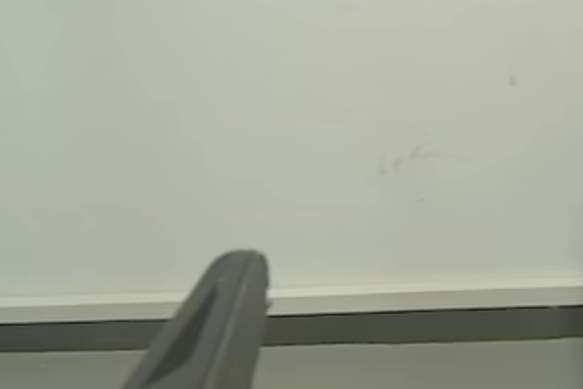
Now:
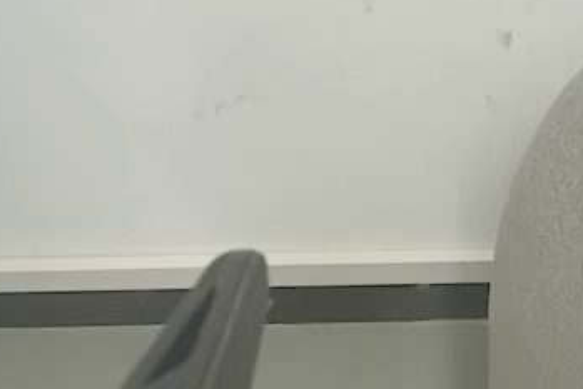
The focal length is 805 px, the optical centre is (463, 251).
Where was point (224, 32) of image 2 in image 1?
[404, 108]
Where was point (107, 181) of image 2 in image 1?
[309, 226]
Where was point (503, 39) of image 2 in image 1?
out of view
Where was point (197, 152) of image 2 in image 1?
[379, 201]
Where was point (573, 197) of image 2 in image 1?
out of view
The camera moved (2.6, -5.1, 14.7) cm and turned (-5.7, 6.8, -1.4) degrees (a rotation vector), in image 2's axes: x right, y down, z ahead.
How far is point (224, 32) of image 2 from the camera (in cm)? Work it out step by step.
In image 1: (404, 108)
Lens distortion: small
Corrected for the turn = (404, 108) rotated by (5.7, -6.8, 1.4) degrees = (309, 18)
Parallax in x = 309 - 224 = 85 px
Pixels from centre = 309 - 463 = -154 px
Depth = (focal length × move right - pixels from centre × move ahead) / parallax = (805 × 2.6 - (-154) × 14.7) / 85 = (2093 - (-2263.8)) / 85 = 4356.8 / 85 = 51.3 cm
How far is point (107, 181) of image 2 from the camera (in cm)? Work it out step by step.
In image 1: (309, 226)
Lens distortion: small
Corrected for the turn = (309, 226) rotated by (5.7, -6.8, 1.4) degrees = (207, 138)
Parallax in x = 207 - 107 = 100 px
Pixels from centre = 207 - 463 = -256 px
Depth = (focal length × move right - pixels from centre × move ahead) / parallax = (805 × 2.6 - (-256) × 14.7) / 100 = (2093 - (-3763.2)) / 100 = 5856.2 / 100 = 58.6 cm
